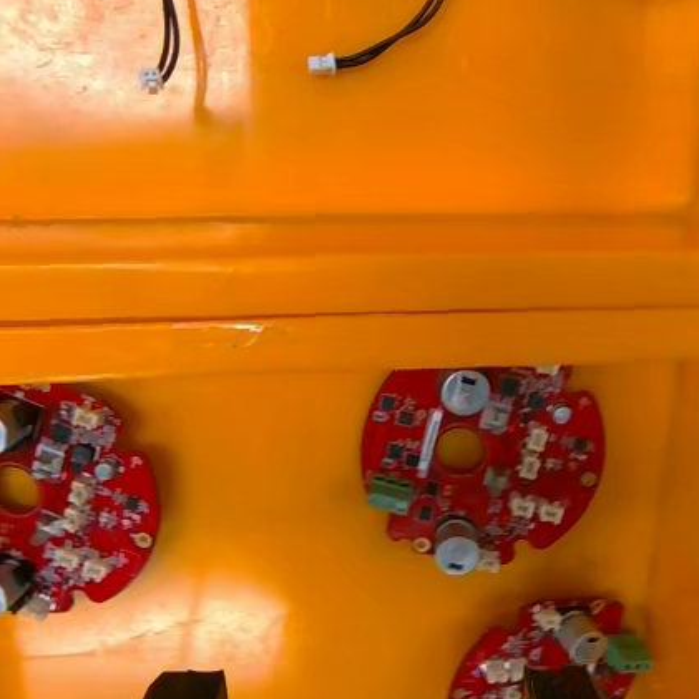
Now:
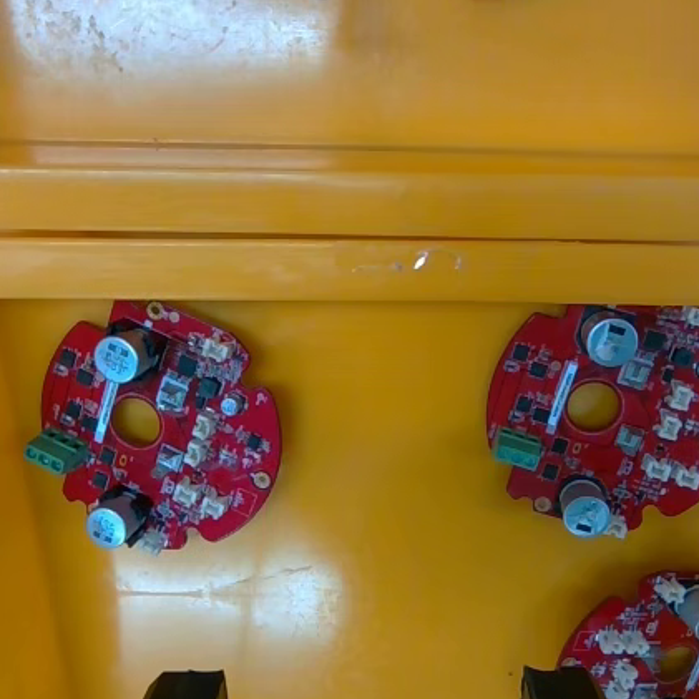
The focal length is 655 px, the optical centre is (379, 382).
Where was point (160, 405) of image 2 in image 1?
[36, 473]
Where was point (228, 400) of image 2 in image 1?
[102, 466]
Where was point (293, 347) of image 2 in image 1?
[168, 409]
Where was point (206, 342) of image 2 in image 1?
[77, 411]
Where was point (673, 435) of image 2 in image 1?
[532, 474]
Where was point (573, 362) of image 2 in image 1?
[438, 410]
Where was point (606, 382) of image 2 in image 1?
[469, 428]
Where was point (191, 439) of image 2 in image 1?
[68, 505]
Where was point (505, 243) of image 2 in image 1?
[332, 318]
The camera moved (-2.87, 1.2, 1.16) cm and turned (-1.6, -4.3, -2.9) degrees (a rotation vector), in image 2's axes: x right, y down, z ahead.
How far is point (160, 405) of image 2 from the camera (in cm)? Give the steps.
In image 1: (36, 473)
Lens distortion: small
Without the rotation = (36, 473) rotated by (1.6, 4.3, 2.9) degrees = (94, 436)
Parallax in x = 94 - 160 = -66 px
Pixels from centre = 94 - 379 = -285 px
Depth = (focal length * move right - pixels from centre * move ahead) / parallax = (655 * (-2.87) - (-285) * 1.16) / (-66) = (-1879.85 - (-330.6)) / (-66) = -1549.25 / (-66) = 23.5 cm
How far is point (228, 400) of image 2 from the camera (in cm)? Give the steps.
In image 1: (102, 466)
Lens distortion: small
Without the rotation = (102, 466) rotated by (1.6, 4.3, 2.9) degrees = (156, 433)
Parallax in x = 156 - 228 = -72 px
Pixels from centre = 156 - 379 = -223 px
Depth = (focal length * move right - pixels from centre * move ahead) / parallax = (655 * (-2.87) - (-223) * 1.16) / (-72) = (-1879.85 - (-258.68)) / (-72) = -1621.17 / (-72) = 22.5 cm
